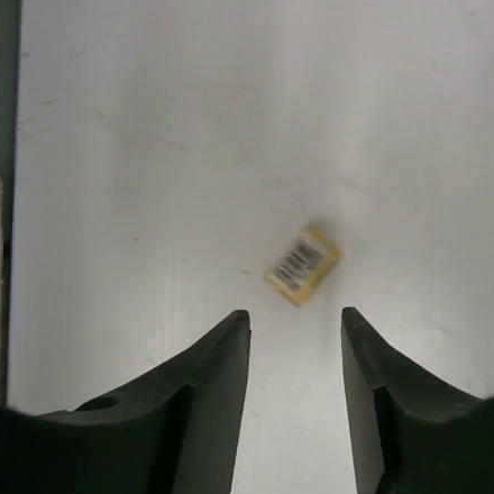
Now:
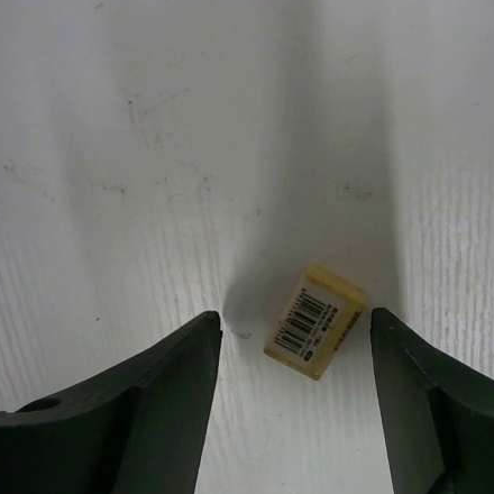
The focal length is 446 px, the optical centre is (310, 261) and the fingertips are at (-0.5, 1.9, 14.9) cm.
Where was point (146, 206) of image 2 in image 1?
[197, 162]
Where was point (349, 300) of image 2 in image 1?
[331, 253]
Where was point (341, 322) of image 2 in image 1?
[323, 266]
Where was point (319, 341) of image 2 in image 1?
[305, 278]
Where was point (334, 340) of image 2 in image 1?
[315, 279]
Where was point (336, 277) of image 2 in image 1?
[324, 240]
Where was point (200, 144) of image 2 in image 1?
[248, 127]
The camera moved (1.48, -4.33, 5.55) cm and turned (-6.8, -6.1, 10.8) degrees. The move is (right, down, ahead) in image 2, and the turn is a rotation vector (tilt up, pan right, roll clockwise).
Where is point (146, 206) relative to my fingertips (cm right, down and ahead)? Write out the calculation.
Same point in image 1: (197, 162)
Lens distortion: small
With the camera's turn undone = (197, 162) rotated by (6.8, 6.1, -10.8) degrees = (222, 127)
Parallax in y = 127 - 206 = -79 px
Pixels from centre = 127 - 261 = -134 px
Depth = (focal length × move down - pixels from centre × move ahead) / parallax = (446 × (-4.33) - (-134) × 5.55) / (-79) = (-1931.18 - (-743.7)) / (-79) = -1187.48 / (-79) = 15.0 cm
Right of the camera = (x - centre x) × depth / focal length = (146 - 310) × 15.0 / 446 = -5.5 cm
Down from the camera = (y - centre y) × depth / focal length = (206 - 261) × 15.0 / 446 = -1.8 cm
From the fingertips = (right, down, depth) - fingertips = (-5.5, -1.8, 15.0) - (-0.5, 1.9, 14.9) = (-5.0, -3.7, 0.1) cm
Between the fingers? no
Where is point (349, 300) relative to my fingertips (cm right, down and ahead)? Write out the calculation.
Same point in image 1: (331, 253)
Lens distortion: small
With the camera's turn undone = (331, 253) rotated by (6.8, 6.1, -10.8) degrees = (372, 191)
Parallax in y = 191 - 300 = -109 px
Pixels from centre = 191 - 261 = -70 px
Depth = (focal length × move down - pixels from centre × move ahead) / parallax = (446 × (-4.33) - (-70) × 5.55) / (-109) = (-1931.18 - (-388.5)) / (-109) = -1542.68 / (-109) = 14.2 cm
Right of the camera = (x - centre x) × depth / focal length = (349 - 310) × 14.2 / 446 = 1.2 cm
Down from the camera = (y - centre y) × depth / focal length = (300 - 261) × 14.2 / 446 = 1.2 cm
From the fingertips = (right, down, depth) - fingertips = (1.2, 1.2, 14.2) - (-0.5, 1.9, 14.9) = (1.7, -0.7, -0.7) cm
Between the fingers? maybe
